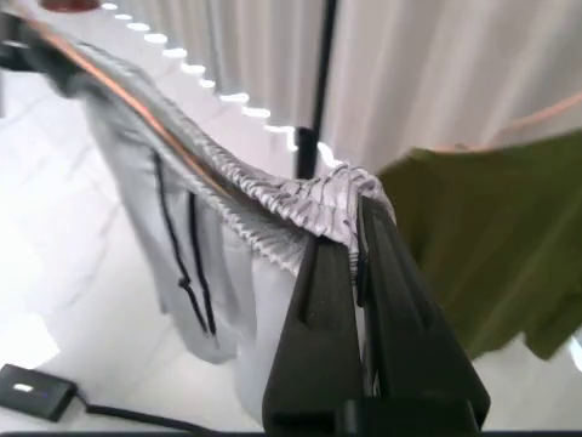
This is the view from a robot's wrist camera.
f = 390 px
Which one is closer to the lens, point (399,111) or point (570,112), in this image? point (570,112)
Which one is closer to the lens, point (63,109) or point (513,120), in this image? point (513,120)
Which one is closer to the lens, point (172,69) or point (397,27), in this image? point (397,27)
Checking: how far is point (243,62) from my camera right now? 1.79 m
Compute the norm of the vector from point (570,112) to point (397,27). 0.53 m
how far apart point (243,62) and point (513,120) 1.20 m
